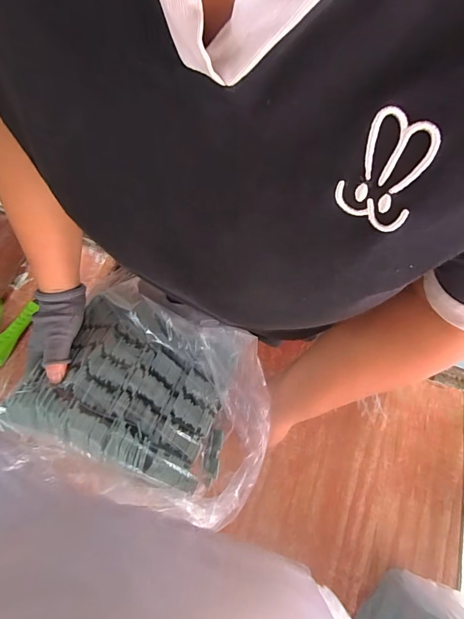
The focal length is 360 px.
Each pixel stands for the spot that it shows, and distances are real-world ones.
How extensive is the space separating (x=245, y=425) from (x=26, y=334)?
0.372 meters

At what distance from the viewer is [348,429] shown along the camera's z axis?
488 millimetres

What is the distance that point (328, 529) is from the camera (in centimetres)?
45.8

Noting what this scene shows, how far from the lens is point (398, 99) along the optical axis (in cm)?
11.3

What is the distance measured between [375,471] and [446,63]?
0.487 meters

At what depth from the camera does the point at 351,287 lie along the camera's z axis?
171 millimetres

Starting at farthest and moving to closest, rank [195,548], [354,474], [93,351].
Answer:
1. [354,474]
2. [93,351]
3. [195,548]

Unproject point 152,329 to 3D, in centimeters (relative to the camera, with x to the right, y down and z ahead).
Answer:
(-8.8, 2.1, 41.6)

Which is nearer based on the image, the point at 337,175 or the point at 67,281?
the point at 337,175

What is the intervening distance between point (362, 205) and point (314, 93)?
0.148 ft

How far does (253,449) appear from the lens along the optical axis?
37.4cm

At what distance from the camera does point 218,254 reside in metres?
0.182

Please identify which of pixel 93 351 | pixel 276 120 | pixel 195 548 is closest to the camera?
pixel 276 120

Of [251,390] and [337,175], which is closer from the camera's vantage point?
[337,175]

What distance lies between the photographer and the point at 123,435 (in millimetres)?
388

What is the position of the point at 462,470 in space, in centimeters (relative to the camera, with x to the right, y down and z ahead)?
(30.4, 21.0, 46.1)

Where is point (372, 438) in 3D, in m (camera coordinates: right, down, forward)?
(0.193, 0.175, 0.485)

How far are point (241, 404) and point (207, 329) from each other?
8.9cm

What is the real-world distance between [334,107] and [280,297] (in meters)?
0.094

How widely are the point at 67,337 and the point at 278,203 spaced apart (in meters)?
0.348

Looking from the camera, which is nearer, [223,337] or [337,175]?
[337,175]

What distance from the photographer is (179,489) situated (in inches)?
14.80

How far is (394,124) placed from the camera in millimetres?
117
